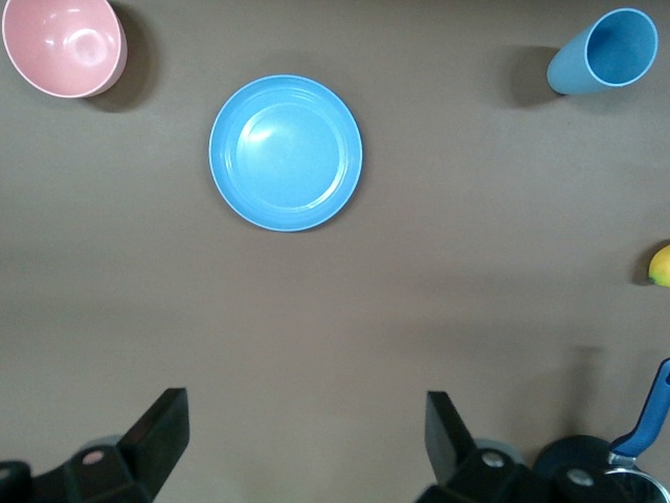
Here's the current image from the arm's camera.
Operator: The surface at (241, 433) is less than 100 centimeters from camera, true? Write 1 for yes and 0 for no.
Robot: 1
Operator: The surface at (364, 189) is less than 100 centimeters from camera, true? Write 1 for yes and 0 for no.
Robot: 1
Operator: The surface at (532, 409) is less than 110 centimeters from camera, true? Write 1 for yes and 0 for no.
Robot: 1
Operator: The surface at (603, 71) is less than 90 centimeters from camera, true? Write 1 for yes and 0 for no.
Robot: 1
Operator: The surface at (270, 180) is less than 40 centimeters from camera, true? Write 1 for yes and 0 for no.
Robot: 0
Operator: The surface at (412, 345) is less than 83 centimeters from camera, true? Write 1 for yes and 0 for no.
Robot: 1
